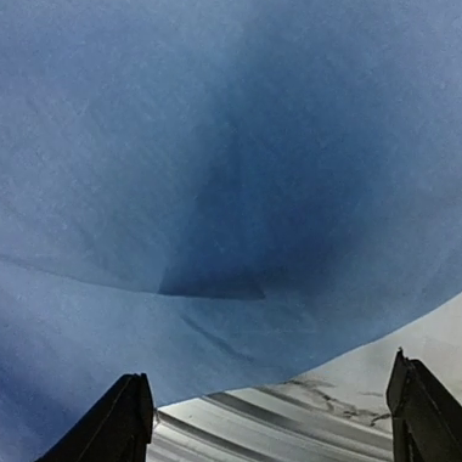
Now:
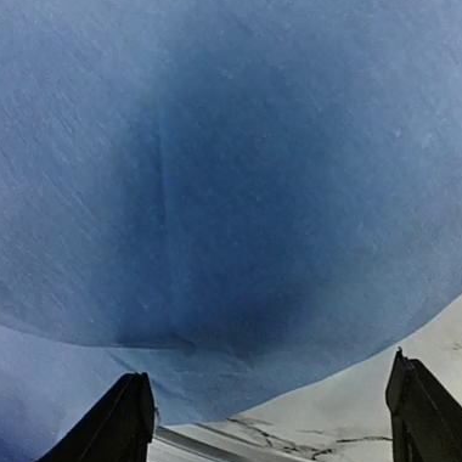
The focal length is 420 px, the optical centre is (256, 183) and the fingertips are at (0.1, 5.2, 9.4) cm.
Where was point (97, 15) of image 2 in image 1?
out of view
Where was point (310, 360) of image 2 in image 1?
[372, 314]
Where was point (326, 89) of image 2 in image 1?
[377, 48]
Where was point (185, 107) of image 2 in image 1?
[256, 68]
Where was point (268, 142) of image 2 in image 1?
[329, 95]
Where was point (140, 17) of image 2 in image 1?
out of view
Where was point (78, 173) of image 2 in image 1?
[162, 129]
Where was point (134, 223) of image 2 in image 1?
[212, 172]
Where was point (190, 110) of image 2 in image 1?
[260, 69]
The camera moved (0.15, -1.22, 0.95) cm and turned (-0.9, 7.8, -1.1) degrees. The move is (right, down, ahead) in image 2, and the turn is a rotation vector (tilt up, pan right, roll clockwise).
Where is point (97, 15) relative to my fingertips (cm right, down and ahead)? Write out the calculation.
In image 1: out of view, so can't triangulate
Depth by eye ~ 8.2 cm
Right of the camera ~ -3.4 cm
Down from the camera ~ -3.6 cm
From the fingertips = (right, down, depth) - fingertips = (-3.4, -3.6, 8.2) - (0.1, 5.2, 9.4) = (-3.5, -8.8, -1.2) cm
Would the fingertips close on that exact spot? no
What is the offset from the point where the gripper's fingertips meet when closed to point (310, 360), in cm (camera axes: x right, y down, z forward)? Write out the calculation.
In image 1: (372, 314)
Lens distortion: too large to triangulate
Depth by eye ~ 10.7 cm
Right of the camera ~ 1.5 cm
Down from the camera ~ 4.8 cm
From the fingertips = (right, down, depth) - fingertips = (1.5, 4.8, 10.7) - (0.1, 5.2, 9.4) = (1.4, -0.4, 1.3) cm
Would the fingertips close on that exact spot? maybe
